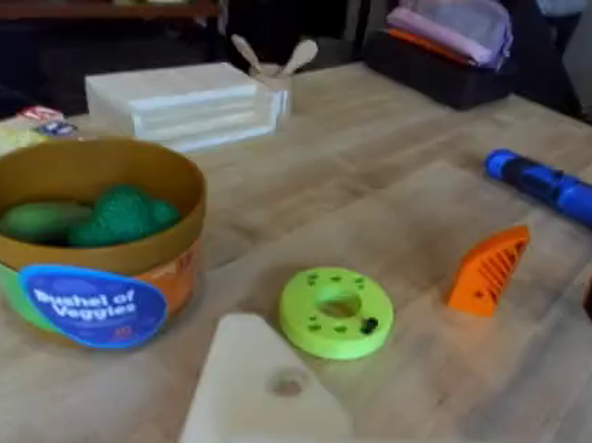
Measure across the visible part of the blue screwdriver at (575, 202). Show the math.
Real span: about 4.1 cm
Edges: (569, 217), (583, 183)
Span in the image = sqrt((583 - 569)^2 + (217 - 183)^2) = 37 px
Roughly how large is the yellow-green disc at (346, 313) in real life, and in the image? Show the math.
Real span: about 8.6 cm
Edges: (279, 313), (393, 313)
Span in the image = 393 - 279 = 114 px
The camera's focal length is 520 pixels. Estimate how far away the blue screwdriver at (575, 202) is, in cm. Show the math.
Depth = focal length * real span / span in the image = 520 * 4.1 / 37 = 57.6 cm
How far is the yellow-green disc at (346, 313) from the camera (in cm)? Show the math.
Depth = focal length * real span / span in the image = 520 * 8.6 / 114 = 39.2 cm
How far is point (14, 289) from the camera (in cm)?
30.3
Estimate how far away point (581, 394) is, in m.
0.392
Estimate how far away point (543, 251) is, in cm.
54.6
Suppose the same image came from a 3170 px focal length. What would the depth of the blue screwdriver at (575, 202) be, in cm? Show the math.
Depth = focal length * real span / span in the image = 3170 * 4.1 / 37 = 351.3 cm
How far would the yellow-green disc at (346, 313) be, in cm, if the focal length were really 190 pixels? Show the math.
Depth = focal length * real span / span in the image = 190 * 8.6 / 114 = 14.3 cm
